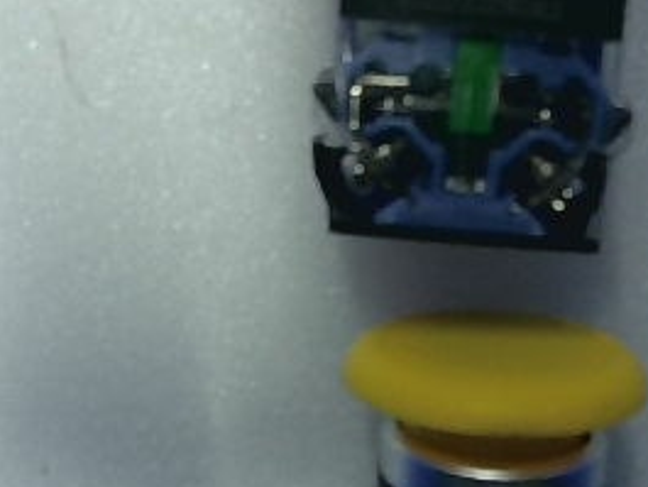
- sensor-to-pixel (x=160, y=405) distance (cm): 17
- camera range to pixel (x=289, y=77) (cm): 16
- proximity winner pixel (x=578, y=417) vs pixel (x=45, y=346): pixel (x=578, y=417)
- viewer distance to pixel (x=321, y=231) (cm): 16
